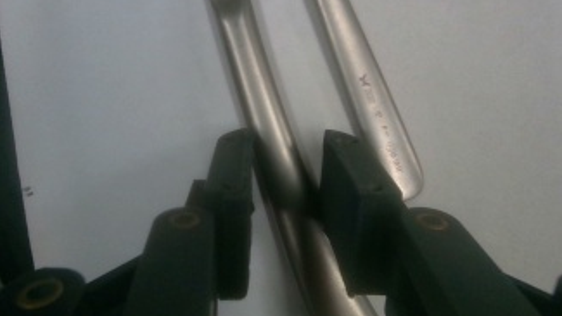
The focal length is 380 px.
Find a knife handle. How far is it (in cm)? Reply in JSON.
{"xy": [370, 101], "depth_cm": 11.3}
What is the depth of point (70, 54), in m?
0.11
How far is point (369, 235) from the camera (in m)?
0.07
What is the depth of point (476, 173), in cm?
11.3
